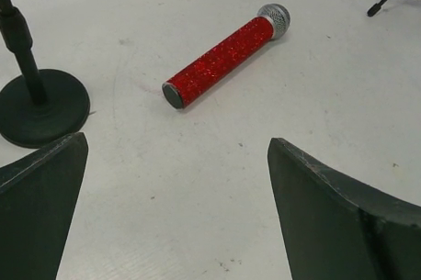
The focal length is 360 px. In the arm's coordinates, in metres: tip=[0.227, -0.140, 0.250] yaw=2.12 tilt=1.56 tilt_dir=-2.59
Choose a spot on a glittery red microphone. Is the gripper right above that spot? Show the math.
Glittery red microphone: at (226, 55)
Spot straight below the gripper: (157, 278)
Error right in the image ~ 0.072 m
Error up in the image ~ 0.264 m
Image right, in the arm's axes = (cos(yaw), sin(yaw)) = (cos(2.12), sin(2.12)) = (-0.522, 0.853)
Image up, in the arm's axes = (-sin(yaw), cos(yaw)) = (-0.853, -0.522)
Move = error right * image right + error up * image up = 0.072 * (-0.522, 0.853) + 0.264 * (-0.853, -0.522) = (-0.263, -0.076) m
Goal = tip + move = (0.227, -0.140) + (-0.263, -0.076) = (-0.036, -0.216) m
Distance to move = sqrt((-0.263)**2 + (-0.076)**2) = 0.274 m
Lined up (within 0.02 m)? 0.274 >= 0.02, so no
